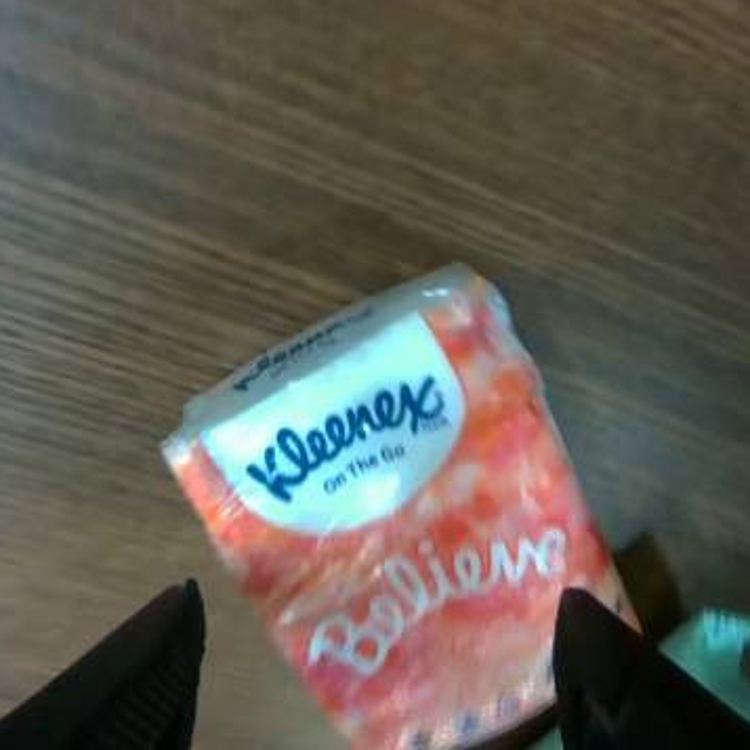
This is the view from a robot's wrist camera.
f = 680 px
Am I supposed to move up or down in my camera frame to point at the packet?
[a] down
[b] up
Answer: b
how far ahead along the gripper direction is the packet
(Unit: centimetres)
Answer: 1.5 centimeters
